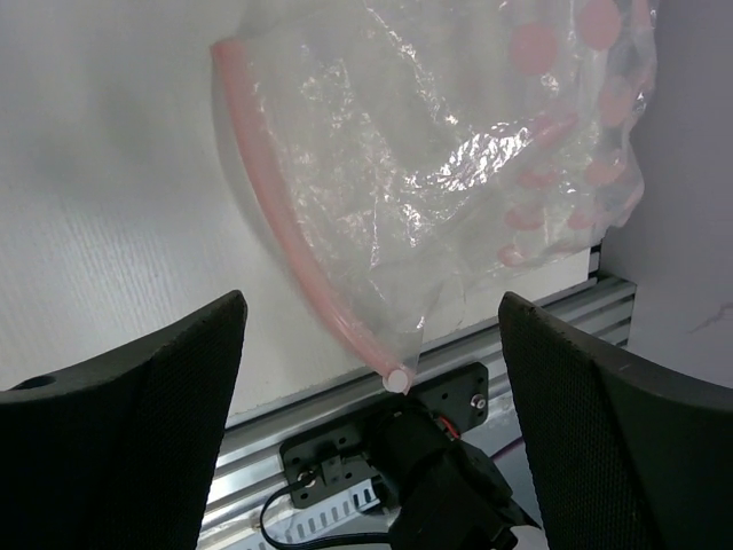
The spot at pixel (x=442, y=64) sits 32.2 cm from the camera.
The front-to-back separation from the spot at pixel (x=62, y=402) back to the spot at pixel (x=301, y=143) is 23.9 cm.
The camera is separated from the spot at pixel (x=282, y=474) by 36.5 cm.
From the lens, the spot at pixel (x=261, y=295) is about 32.0 cm away.
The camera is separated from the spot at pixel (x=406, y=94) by 32.6 cm.
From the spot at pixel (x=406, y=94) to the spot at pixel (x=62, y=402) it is 30.8 cm.
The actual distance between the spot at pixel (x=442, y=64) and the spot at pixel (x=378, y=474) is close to 32.9 cm.
